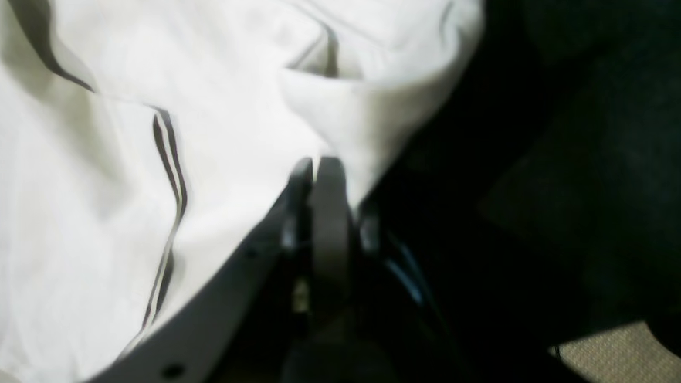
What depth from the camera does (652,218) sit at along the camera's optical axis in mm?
97

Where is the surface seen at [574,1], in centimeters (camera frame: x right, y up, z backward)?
(5.2, 4.2, -9.6)

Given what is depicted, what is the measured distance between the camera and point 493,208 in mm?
113

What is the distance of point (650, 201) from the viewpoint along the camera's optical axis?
0.316 feet

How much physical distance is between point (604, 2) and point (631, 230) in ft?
0.17

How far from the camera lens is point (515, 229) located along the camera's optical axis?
0.365ft

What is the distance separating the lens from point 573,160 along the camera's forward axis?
0.336 ft

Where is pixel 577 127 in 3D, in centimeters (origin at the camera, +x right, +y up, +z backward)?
(5.6, 1.5, -10.1)

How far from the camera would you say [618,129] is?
3.82 inches

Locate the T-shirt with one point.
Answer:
(40, 177)

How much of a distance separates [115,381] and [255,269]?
31 mm

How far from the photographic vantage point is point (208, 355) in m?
0.06

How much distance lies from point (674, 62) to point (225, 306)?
10.3cm

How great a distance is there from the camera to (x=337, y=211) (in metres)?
0.09
